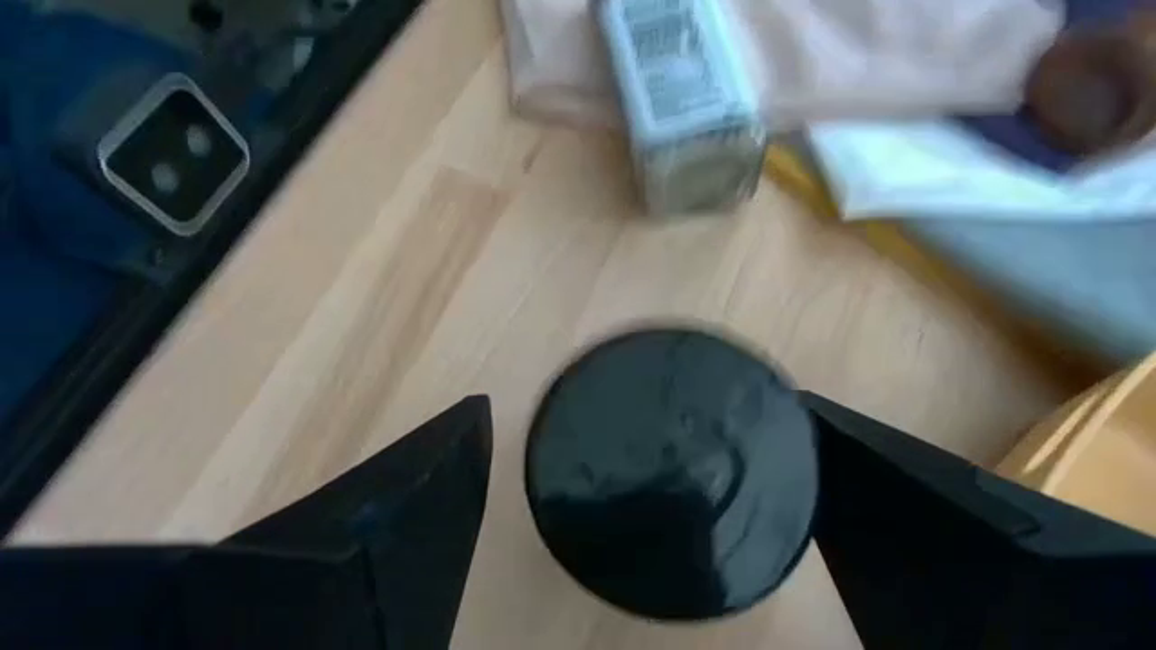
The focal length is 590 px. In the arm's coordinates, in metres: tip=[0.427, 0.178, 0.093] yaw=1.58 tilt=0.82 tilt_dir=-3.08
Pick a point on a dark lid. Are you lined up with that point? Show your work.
Dark lid: at (672, 464)
Where the gripper would land if it went straight down: (633, 427)
Error right in the image ≈ 0.005 m
Error up in the image ≈ -0.012 m
Image right, in the arm's axes = (cos(yaw), sin(yaw)) = (cos(1.58), sin(1.58)) = (-0.009, 1.000)
Image up, in the arm's axes = (-sin(yaw), cos(yaw)) = (-1.000, -0.009)
Move = error right × image right + error up × image up = 0.005 × (-0.009, 1.000) + (-0.012) × (-1.000, -0.009) = (0.012, 0.005) m
Target = tip + move = (0.427, 0.178) + (0.012, 0.005) = (0.439, 0.183) m
Length of the move = √(0.012² + 0.005²) = 0.013 m
Lined up (within 0.02 m)? 0.013 < 0.02, so yes
